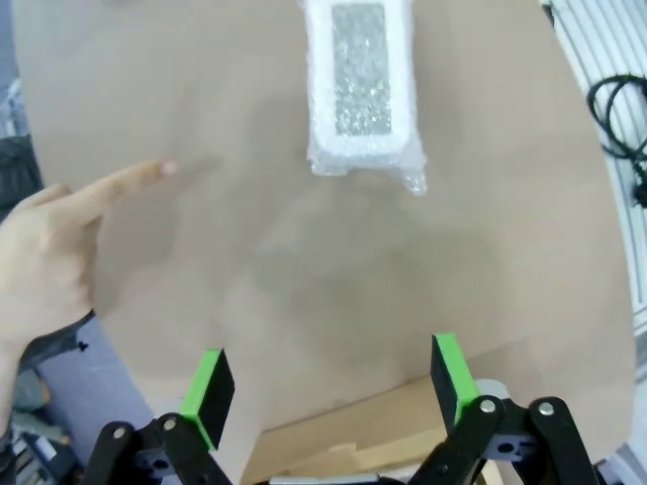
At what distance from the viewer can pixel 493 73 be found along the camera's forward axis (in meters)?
0.28

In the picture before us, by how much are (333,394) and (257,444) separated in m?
0.11

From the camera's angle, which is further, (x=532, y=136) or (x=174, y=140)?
(x=174, y=140)

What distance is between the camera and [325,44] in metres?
0.25

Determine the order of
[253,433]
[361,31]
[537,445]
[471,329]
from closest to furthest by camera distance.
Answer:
[537,445]
[361,31]
[471,329]
[253,433]

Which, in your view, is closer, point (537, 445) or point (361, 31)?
point (537, 445)

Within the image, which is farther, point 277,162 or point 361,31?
point 277,162

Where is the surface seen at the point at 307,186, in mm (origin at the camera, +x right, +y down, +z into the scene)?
(-17, -56, 328)

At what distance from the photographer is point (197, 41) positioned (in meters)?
0.31

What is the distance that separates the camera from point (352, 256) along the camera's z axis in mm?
336

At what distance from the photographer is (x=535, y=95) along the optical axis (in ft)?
0.93

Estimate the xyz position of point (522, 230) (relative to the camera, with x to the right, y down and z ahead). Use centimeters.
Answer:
(18.3, -1.6, 31.1)

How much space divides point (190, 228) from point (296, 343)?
157 mm

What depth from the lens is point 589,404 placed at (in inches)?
13.41

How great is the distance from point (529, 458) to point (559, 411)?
0.02m

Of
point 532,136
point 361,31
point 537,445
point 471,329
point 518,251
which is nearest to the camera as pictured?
point 537,445

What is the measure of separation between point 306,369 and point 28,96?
1.653 feet

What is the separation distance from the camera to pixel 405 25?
0.786ft

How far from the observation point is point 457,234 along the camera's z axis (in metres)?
0.32

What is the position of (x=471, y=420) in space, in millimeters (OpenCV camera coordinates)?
(39, 47, 86)

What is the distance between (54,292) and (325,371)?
0.884 ft

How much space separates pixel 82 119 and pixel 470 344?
0.49 m

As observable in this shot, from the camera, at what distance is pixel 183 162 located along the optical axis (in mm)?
337
